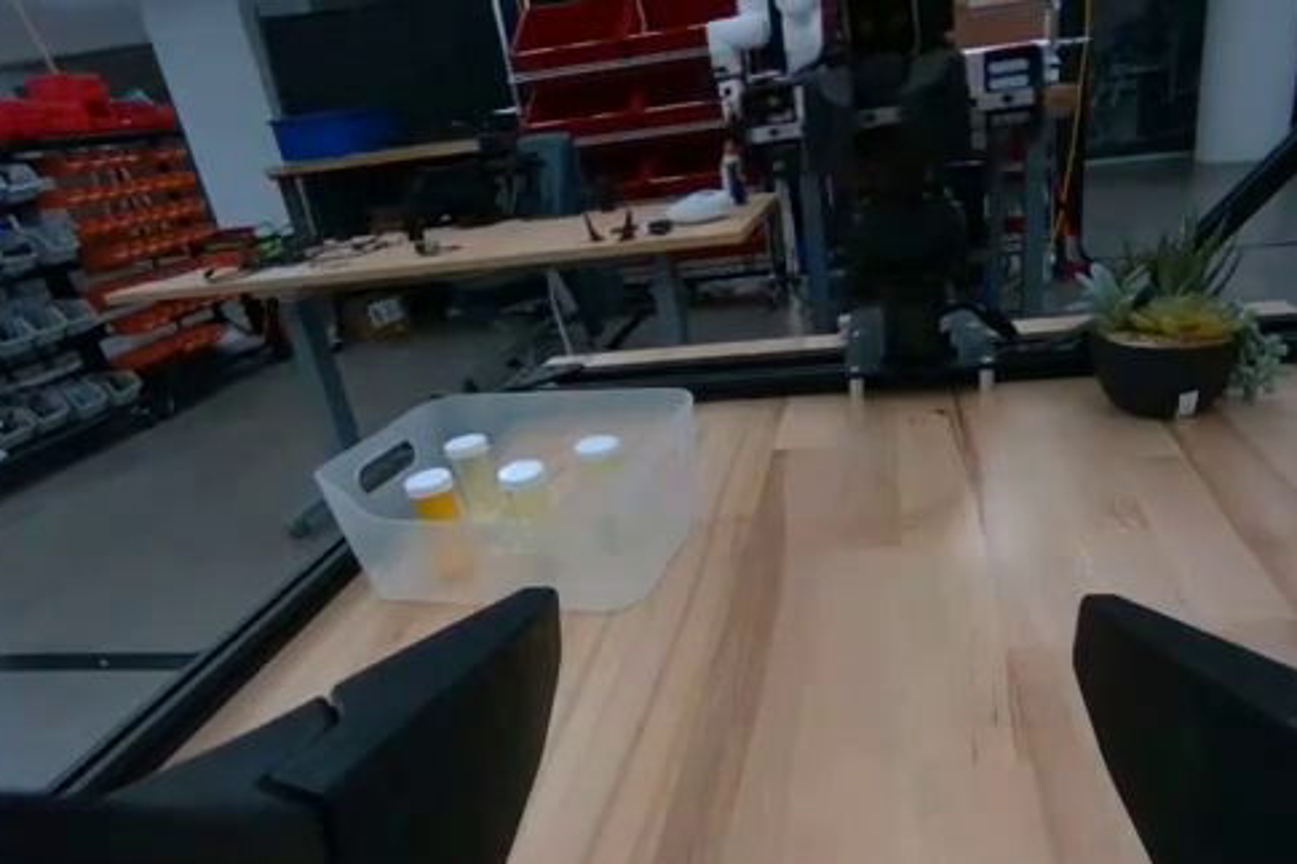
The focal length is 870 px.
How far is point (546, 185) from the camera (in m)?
3.150
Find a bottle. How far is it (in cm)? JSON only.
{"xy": [469, 450], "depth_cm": 52.8}
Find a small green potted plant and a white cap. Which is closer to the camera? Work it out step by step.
Small green potted plant: pixel (1183, 346), depth ≈ 58.3 cm
White cap: pixel (522, 472), depth ≈ 48.7 cm
Compare the depths: 48.7 < 58.3
Closer: white cap
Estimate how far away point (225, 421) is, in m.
3.900
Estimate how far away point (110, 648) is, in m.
2.215
